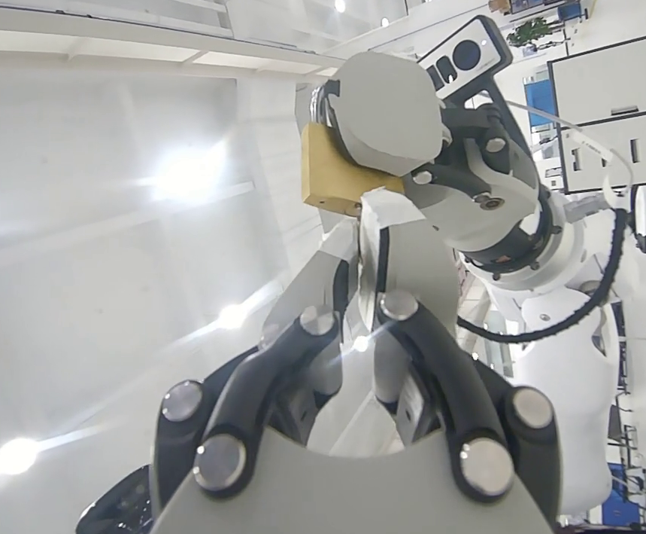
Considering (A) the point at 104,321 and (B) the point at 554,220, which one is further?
(A) the point at 104,321

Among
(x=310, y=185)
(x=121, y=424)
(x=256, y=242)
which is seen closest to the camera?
(x=310, y=185)

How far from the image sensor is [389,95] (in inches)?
5.41

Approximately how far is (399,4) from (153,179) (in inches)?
226.00

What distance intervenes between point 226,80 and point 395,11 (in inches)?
164.44

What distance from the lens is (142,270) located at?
3.087 m

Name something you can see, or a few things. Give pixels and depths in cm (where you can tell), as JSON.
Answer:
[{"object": "key", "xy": [365, 276]}, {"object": "padlock", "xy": [330, 169], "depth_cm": 14.2}]

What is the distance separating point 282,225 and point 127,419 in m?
2.286

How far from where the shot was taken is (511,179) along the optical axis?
0.580 ft

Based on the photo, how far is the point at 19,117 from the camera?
2.325m

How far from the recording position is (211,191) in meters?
3.523

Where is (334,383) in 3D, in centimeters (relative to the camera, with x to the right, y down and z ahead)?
(0.3, 3.1, 10.1)

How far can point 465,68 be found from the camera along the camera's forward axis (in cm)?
19.8

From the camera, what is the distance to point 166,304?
3259 millimetres

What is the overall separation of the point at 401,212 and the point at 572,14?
6.898m

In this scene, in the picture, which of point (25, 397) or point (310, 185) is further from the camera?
point (25, 397)

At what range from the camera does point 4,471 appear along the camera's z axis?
2244 millimetres

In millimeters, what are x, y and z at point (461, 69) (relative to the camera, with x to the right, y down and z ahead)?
(85, -119, 200)
